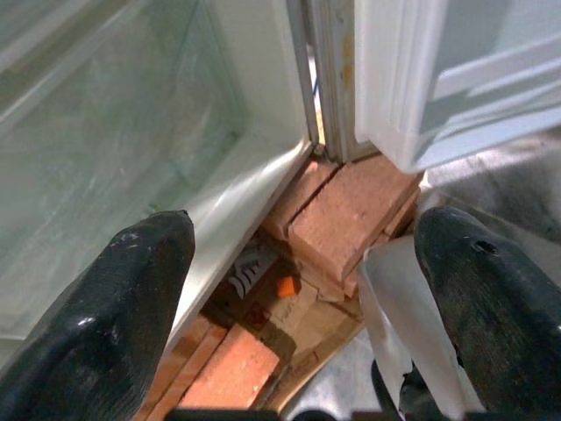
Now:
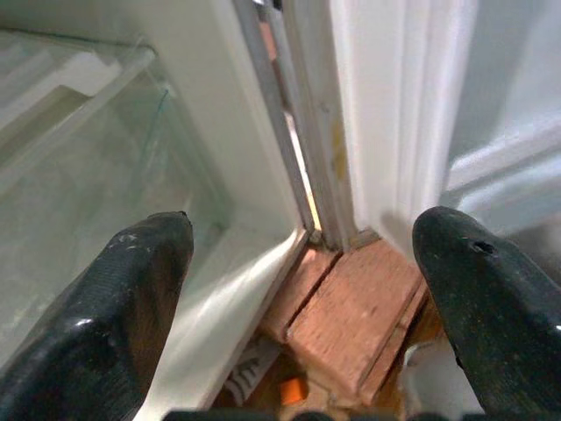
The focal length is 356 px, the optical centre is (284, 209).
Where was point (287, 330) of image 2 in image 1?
[289, 226]
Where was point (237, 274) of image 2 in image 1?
[249, 175]
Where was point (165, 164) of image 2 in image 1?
[194, 67]
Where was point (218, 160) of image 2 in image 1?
[239, 70]
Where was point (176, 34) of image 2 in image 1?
out of view
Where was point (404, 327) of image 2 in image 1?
[388, 234]
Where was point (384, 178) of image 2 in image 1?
[383, 86]
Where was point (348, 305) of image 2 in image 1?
[342, 209]
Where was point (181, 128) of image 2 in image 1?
[210, 35]
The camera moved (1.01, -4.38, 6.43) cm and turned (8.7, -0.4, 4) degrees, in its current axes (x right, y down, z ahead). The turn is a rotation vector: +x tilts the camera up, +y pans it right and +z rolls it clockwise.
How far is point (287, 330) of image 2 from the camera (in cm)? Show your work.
Match in image 1: (289, 226)
Lens distortion: small
Corrected for the turn = (289, 226) rotated by (-8.7, 0.4, -4) degrees = (295, 280)
Parallax in y = 280 - 330 = -50 px
Pixels from centre = 280 - 209 = 71 px
Depth = (focal length × move down - pixels from centre × move ahead) / parallax = (356 × (-4.38) - 71 × 6.43) / (-50) = (-1559.28 - 456.53) / (-50) = -2015.81 / (-50) = 40.3 cm
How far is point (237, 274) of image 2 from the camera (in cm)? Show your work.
Match in image 1: (249, 175)
Lens distortion: small
Corrected for the turn = (249, 175) rotated by (-8.7, 0.4, -4) degrees = (251, 232)
Parallax in y = 232 - 274 = -42 px
Pixels from centre = 232 - 209 = 23 px
Depth = (focal length × move down - pixels from centre × move ahead) / parallax = (356 × (-4.38) - 23 × 6.43) / (-42) = (-1559.28 - 147.89) / (-42) = -1707.17 / (-42) = 40.6 cm
